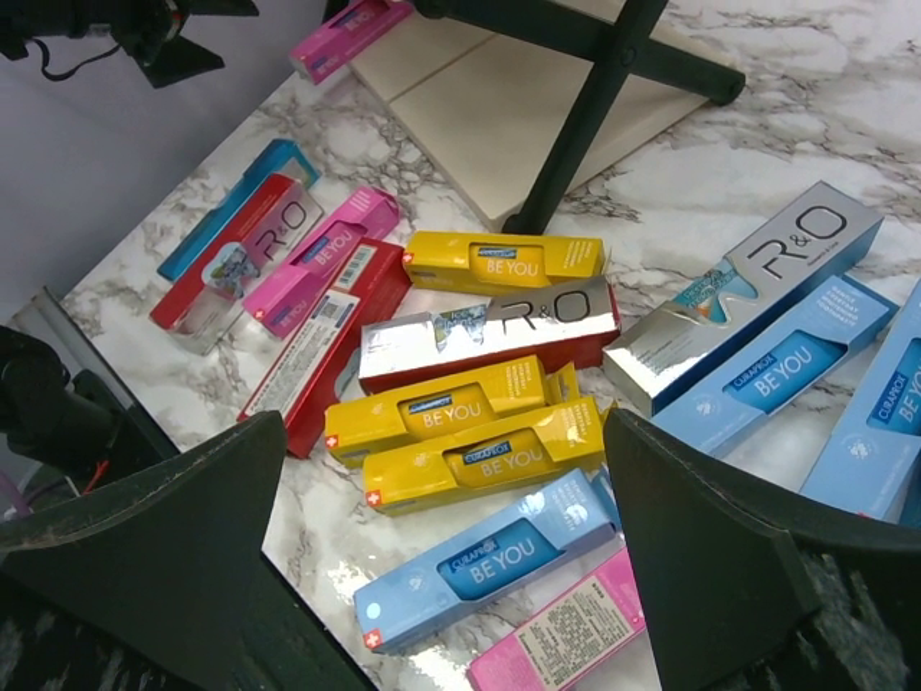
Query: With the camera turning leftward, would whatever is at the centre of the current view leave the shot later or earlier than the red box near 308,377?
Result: earlier
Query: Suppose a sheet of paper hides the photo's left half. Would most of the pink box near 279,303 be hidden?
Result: yes
